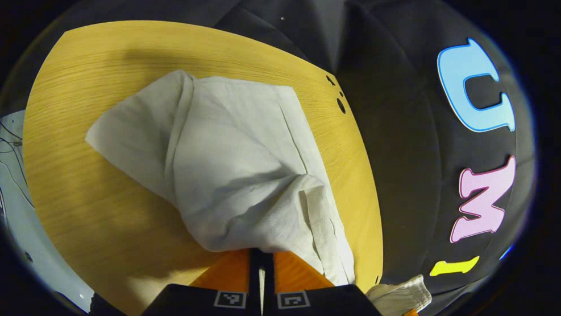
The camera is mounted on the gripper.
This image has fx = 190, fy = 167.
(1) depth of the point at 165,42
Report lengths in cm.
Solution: Somewhere near 11.6cm.
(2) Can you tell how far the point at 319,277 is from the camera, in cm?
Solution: It's roughly 7.7cm from the lens.
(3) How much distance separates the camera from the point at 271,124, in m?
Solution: Looks like 0.201m.
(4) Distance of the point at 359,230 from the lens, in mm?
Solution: It's roughly 409mm from the lens.
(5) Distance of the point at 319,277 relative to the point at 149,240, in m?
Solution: Estimated: 0.107m.
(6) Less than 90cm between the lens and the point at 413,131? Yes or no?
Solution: yes
